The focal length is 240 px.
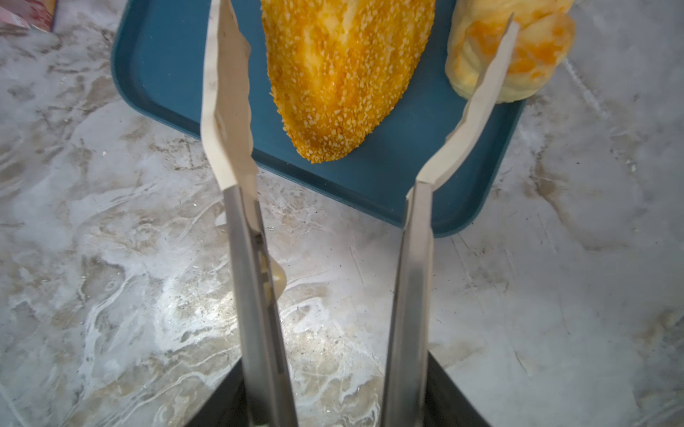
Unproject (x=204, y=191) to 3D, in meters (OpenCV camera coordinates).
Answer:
(-0.097, -0.014, 0.176)

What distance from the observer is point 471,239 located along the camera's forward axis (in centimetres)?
17.4

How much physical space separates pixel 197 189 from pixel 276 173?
0.07 meters

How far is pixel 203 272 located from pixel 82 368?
0.12 metres

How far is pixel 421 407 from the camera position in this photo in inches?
2.54

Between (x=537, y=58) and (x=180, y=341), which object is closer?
(x=537, y=58)

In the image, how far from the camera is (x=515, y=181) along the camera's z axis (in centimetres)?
17.3

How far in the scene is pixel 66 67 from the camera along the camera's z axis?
0.18 metres

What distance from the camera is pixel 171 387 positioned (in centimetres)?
17.9

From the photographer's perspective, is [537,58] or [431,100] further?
[431,100]

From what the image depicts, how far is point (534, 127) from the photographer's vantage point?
6.77 inches

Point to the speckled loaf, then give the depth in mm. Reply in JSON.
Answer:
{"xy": [348, 74], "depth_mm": 120}

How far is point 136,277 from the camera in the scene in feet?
0.58

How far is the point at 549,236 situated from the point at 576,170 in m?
0.05

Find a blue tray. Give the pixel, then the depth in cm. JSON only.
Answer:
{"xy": [177, 74], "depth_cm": 17.2}

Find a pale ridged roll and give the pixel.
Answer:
(518,48)

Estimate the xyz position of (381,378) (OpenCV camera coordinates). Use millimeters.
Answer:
(33, 115, 176)

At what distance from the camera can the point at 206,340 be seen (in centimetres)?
17.8

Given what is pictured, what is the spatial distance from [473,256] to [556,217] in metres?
0.06
